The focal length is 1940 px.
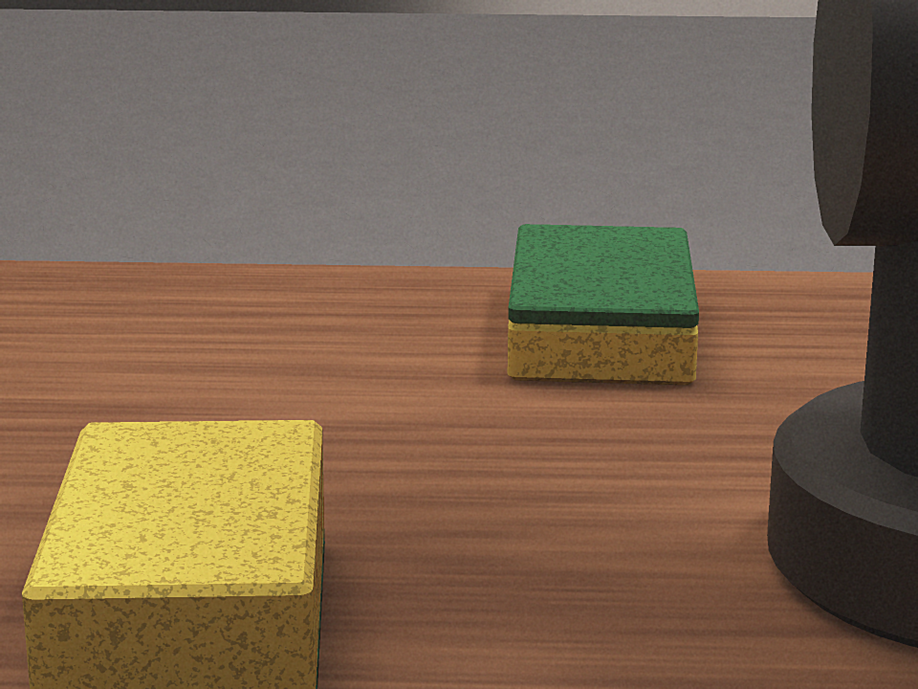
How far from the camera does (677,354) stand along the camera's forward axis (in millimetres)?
619

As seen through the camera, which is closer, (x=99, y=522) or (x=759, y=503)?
(x=99, y=522)

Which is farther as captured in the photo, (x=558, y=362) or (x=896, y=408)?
(x=558, y=362)

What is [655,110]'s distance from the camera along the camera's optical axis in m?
3.936

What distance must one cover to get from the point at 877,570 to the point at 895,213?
0.085 metres

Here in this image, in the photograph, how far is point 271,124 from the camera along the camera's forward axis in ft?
12.489

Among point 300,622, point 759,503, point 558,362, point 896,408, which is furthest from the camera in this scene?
point 558,362

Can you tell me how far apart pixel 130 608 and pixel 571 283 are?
0.261 m

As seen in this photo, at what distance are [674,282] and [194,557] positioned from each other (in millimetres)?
259

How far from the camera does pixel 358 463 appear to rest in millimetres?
564

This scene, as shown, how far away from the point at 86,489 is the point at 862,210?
0.631 ft

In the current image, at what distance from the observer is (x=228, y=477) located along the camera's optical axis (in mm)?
467

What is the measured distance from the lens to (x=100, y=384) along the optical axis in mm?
623

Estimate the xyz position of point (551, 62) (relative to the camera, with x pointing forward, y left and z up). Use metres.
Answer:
(4.371, -0.208, 0.636)

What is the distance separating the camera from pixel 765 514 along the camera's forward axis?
0.533 metres

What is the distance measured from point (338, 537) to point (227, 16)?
14.696 feet

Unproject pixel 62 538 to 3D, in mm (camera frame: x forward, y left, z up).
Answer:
(435, 89, -44)

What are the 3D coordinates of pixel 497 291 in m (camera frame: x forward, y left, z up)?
(0.713, -0.014, 0.020)

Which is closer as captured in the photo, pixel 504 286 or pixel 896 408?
pixel 896 408

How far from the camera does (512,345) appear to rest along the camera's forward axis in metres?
0.622

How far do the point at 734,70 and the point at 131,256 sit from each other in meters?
1.784

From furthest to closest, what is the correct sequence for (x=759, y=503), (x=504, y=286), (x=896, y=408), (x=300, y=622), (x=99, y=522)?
(x=504, y=286) > (x=759, y=503) > (x=896, y=408) > (x=99, y=522) > (x=300, y=622)

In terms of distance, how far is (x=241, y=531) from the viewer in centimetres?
43.9
